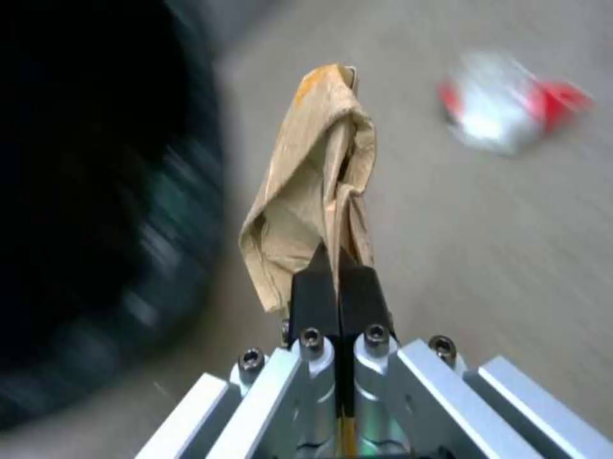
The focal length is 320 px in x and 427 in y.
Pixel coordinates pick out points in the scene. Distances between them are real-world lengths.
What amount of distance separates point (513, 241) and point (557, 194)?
0.078m

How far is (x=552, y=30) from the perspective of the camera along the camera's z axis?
56.6 centimetres

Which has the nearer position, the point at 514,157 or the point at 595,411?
the point at 595,411

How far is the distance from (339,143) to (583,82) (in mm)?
545

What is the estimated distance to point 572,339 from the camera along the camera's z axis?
0.289m

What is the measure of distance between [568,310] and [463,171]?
0.632 ft

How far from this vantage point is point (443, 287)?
36.3cm

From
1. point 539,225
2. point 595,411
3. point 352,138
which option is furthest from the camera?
point 539,225

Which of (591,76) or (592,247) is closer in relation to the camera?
(592,247)

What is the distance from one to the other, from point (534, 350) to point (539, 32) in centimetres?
50.1

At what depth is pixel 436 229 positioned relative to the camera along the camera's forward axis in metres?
0.412

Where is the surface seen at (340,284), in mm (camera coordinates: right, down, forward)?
(12, 16, 115)

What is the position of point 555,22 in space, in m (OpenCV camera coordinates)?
(0.459, -0.281, 0.576)

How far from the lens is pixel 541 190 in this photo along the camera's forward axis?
389mm

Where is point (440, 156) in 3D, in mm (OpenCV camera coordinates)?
(207, -80, 485)

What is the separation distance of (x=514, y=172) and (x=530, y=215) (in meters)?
0.064

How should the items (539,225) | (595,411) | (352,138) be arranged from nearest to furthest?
(352,138) < (595,411) < (539,225)

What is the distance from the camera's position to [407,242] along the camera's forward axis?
0.417 metres

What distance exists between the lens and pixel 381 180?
0.500 m

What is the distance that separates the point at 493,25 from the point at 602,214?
1.404 feet

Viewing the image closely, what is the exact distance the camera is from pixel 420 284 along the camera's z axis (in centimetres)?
37.6

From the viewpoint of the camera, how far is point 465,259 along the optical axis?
373 mm

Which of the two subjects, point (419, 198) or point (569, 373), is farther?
point (419, 198)
